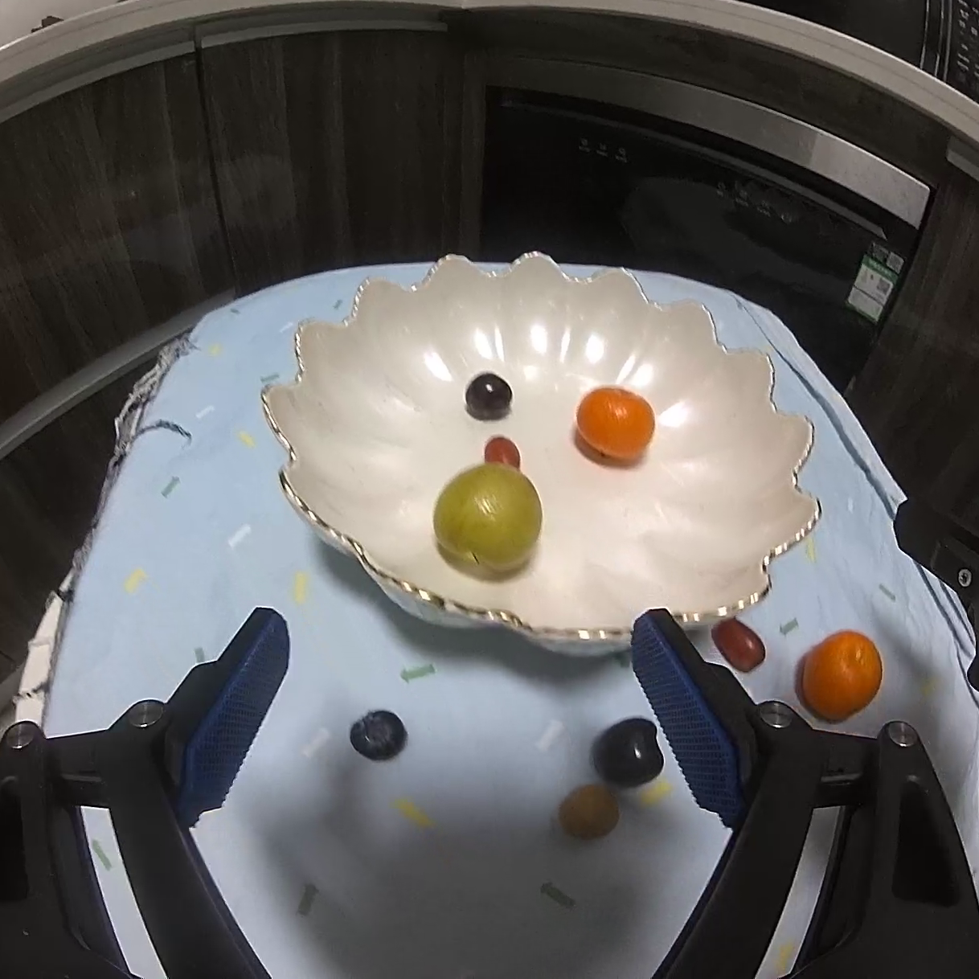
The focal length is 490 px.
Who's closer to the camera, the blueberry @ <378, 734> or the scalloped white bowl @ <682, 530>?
the blueberry
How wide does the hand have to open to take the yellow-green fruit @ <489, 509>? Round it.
5 cm
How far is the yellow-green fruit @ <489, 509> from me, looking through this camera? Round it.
20 cm
